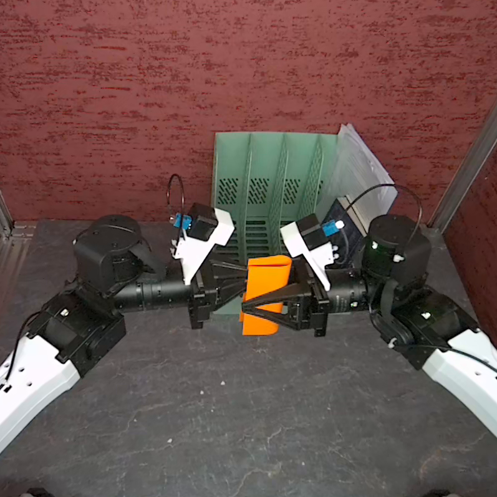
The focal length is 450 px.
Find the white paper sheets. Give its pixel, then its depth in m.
(360, 178), 0.985 m
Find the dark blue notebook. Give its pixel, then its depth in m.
(336, 214), 1.041 m
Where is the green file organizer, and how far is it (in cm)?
(270, 180), 114.8 cm
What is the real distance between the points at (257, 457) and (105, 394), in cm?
32.8
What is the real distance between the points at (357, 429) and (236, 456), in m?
0.247
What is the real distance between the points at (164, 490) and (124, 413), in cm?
16.8
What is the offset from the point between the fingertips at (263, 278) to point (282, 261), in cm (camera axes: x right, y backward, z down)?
2.1, 2.0, -2.1
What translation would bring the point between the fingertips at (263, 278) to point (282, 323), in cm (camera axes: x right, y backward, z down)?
2.5, -0.3, 5.8
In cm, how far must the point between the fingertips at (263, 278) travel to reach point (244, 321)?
6.6
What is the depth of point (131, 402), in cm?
91.8
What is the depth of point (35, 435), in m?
0.874
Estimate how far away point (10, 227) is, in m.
1.255
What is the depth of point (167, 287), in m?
0.534
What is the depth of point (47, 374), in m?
0.456
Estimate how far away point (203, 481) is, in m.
0.822
